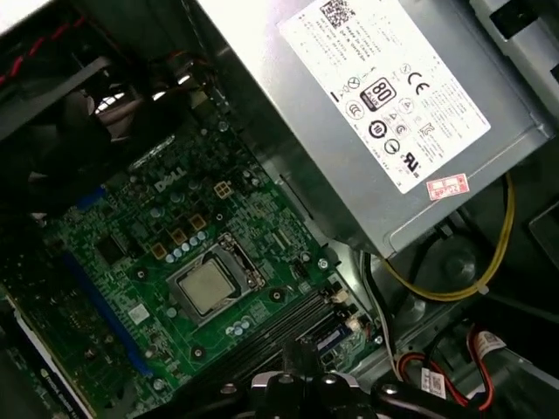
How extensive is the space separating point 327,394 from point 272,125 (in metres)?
0.112

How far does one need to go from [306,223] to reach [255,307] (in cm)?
7.6

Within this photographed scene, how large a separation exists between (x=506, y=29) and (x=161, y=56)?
0.162 metres

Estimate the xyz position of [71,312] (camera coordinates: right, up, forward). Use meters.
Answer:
(-0.138, -0.065, 0.226)

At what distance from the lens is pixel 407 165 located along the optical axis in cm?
12.7

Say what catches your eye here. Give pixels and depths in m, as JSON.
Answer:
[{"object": "metal socket bracket", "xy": [234, 255], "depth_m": 0.264}]

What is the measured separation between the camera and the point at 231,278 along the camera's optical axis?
261mm

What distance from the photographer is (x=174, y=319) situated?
0.265 meters

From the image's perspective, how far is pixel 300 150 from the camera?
136 mm

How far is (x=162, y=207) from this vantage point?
10.48 inches

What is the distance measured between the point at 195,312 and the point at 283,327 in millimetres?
68

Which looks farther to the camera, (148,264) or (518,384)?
(148,264)

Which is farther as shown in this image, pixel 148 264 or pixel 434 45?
pixel 148 264

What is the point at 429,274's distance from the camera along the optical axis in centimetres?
27.8

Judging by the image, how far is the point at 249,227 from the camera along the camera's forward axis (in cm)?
26.7

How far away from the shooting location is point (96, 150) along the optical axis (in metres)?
0.179

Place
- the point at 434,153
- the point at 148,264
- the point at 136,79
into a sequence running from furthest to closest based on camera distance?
1. the point at 148,264
2. the point at 136,79
3. the point at 434,153

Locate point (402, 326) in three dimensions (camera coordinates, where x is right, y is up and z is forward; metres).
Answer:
(0.098, -0.091, 0.276)
